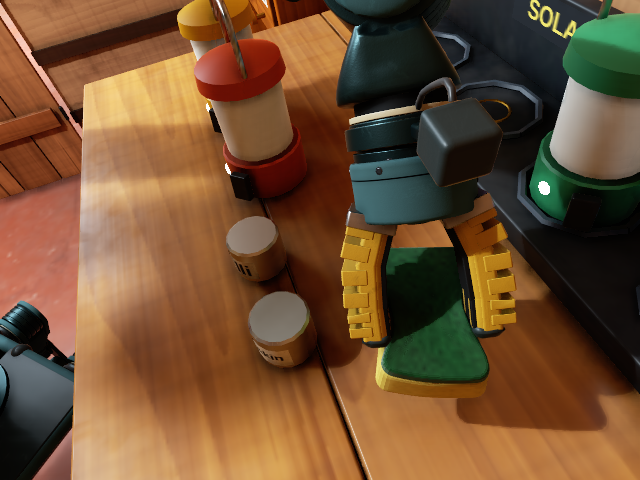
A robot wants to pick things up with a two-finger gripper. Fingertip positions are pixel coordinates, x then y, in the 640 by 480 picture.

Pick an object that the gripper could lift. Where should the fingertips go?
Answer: [[246, 354], [326, 318]]

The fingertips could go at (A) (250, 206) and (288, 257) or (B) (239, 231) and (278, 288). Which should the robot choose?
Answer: B

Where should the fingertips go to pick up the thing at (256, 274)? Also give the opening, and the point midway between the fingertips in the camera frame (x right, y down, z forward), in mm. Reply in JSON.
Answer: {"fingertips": [[225, 270], [294, 243]], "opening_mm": 69, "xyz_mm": [-55, 16, 424]}

